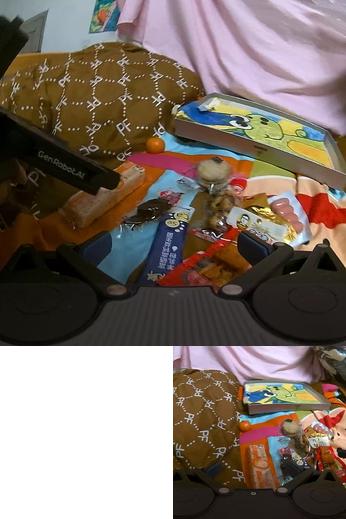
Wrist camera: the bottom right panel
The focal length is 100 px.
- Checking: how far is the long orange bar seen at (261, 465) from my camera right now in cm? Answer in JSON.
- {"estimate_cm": 18.3}
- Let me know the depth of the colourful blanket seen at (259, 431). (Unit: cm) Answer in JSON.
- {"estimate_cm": 28.3}
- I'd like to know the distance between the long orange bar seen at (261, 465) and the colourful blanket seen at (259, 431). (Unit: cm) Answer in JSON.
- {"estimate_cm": 12.0}
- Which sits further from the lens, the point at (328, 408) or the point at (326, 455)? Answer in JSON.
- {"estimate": "point at (328, 408)"}
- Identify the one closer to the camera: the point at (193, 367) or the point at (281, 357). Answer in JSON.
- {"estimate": "point at (193, 367)"}
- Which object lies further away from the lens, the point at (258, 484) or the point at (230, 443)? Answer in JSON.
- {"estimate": "point at (230, 443)"}
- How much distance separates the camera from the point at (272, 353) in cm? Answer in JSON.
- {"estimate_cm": 42.5}
